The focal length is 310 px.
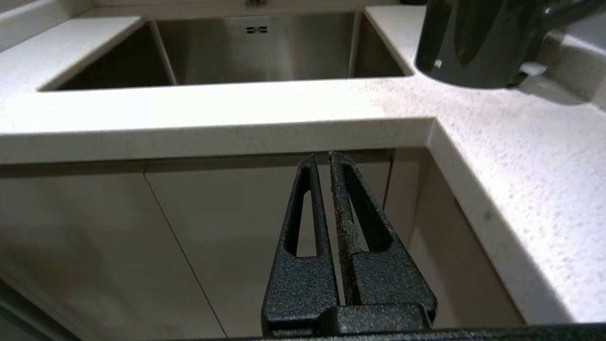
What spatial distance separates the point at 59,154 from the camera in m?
0.334

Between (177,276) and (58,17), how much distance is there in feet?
1.969

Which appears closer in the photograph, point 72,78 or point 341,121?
point 341,121

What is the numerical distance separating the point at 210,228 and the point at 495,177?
13.82 inches

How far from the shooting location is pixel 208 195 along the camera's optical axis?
389 mm

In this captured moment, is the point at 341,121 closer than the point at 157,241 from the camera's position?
Yes

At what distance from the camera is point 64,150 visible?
0.331 meters

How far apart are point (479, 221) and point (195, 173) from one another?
0.981 ft

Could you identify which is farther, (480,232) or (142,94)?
(142,94)

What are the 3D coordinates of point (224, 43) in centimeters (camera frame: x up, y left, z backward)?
(31.6, 19.0, -73.2)

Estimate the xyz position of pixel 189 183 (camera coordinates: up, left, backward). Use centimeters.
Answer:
(-1.1, 14.0, -37.4)

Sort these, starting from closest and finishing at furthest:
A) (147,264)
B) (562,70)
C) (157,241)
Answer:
(562,70), (157,241), (147,264)

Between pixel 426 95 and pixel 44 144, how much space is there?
1.397 ft

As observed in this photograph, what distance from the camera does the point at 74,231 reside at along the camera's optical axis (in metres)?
0.429

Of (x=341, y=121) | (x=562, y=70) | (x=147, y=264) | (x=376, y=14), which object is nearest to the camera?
(x=341, y=121)

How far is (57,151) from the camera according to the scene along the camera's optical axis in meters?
0.332

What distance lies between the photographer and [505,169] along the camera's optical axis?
25.0cm

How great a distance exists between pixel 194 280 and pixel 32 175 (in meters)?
0.282

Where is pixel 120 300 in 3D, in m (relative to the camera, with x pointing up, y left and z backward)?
(-0.239, 0.347, -0.576)

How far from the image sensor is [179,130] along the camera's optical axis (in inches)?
12.60

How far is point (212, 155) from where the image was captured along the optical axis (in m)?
0.340

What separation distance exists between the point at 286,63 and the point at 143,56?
323 millimetres

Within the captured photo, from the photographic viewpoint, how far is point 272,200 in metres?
0.399
